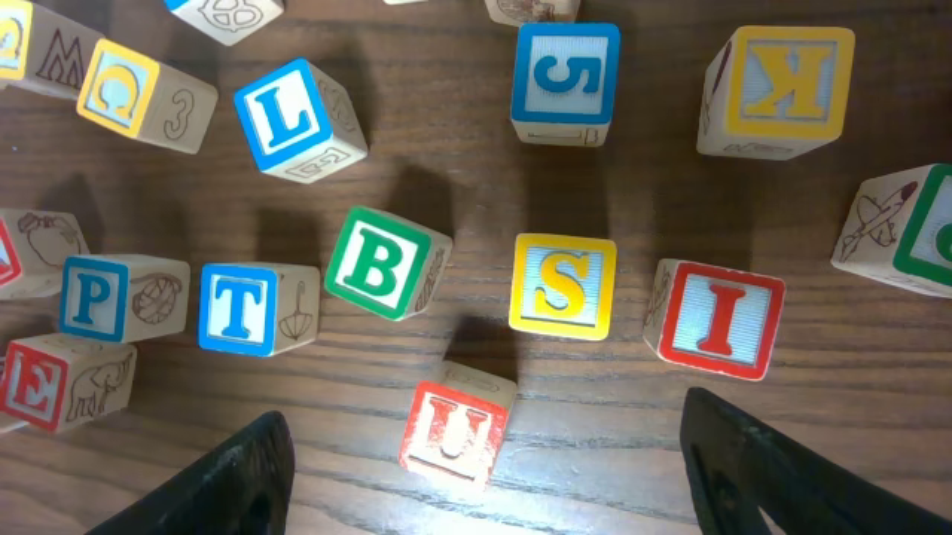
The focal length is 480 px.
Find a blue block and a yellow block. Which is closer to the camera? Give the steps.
Blue block: pixel (235, 321), depth ≈ 16.7 cm
Yellow block: pixel (563, 274), depth ≈ 14.5 cm
Comparison: 14.5 < 16.7
Answer: yellow block
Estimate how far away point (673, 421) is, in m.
0.168
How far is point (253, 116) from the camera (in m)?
0.164
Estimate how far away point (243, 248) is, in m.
0.200
